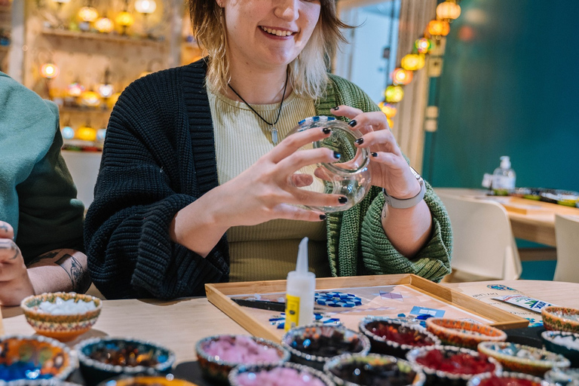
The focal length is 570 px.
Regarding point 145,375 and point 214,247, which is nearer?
point 145,375

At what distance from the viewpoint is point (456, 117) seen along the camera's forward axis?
534 centimetres

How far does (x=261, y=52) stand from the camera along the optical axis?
1.32m

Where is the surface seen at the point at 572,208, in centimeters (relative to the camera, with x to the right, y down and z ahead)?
(152, 8, 304)

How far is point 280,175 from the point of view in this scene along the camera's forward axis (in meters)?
0.89

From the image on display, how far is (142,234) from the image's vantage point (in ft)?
3.46

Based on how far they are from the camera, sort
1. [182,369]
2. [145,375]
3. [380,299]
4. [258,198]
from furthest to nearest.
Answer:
[380,299], [258,198], [182,369], [145,375]

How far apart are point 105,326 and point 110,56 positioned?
17.8 ft

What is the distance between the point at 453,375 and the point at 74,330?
470mm

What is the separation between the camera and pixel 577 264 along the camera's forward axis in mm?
2242

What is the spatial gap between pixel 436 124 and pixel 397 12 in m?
1.29

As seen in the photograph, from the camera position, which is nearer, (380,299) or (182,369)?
(182,369)

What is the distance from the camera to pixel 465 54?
5.24 meters

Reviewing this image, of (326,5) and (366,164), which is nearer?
(366,164)

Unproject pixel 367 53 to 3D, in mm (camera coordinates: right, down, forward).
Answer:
(906, -1623, 6566)

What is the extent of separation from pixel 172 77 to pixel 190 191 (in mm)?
321

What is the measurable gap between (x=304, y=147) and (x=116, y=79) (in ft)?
16.6

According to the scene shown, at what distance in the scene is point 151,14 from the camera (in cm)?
582

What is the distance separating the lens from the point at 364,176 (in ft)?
3.52

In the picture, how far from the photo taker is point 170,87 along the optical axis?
1382mm

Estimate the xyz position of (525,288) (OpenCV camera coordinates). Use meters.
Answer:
(0.55, 0.22, 1.32)

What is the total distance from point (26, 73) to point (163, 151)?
4904 mm

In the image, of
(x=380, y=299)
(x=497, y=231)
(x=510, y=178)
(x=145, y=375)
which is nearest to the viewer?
(x=145, y=375)
